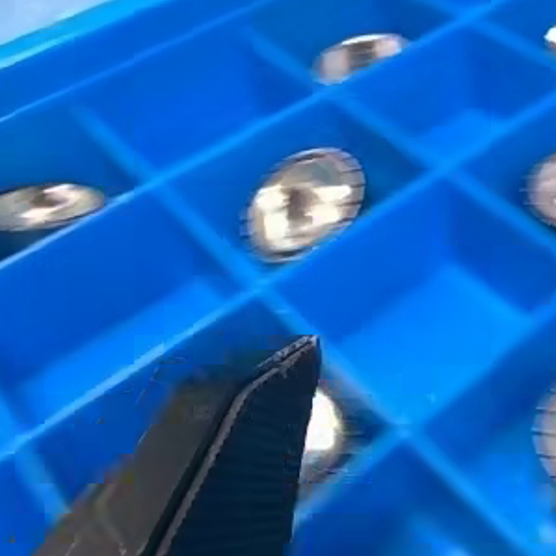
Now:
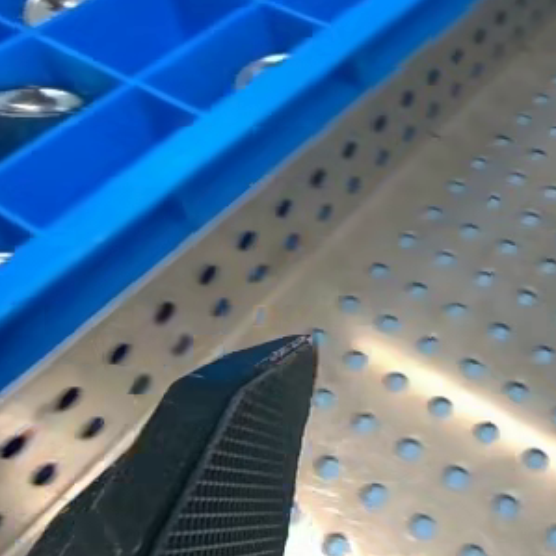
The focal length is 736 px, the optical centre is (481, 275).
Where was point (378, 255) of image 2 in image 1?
out of view
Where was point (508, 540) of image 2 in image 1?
out of view
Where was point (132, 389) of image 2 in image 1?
out of view
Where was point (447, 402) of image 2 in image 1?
out of view
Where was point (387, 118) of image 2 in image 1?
out of view
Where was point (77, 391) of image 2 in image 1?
out of view
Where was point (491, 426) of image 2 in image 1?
out of view
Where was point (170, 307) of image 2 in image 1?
out of view
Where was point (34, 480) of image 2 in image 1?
out of view
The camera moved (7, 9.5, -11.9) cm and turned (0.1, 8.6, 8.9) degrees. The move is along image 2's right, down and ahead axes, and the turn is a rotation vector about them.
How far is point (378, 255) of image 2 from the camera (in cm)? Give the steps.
In image 1: out of view, so can't triangulate
Depth ≈ 26.8 cm
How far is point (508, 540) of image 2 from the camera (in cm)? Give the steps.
In image 1: out of view, so can't triangulate
Depth ≈ 20.2 cm
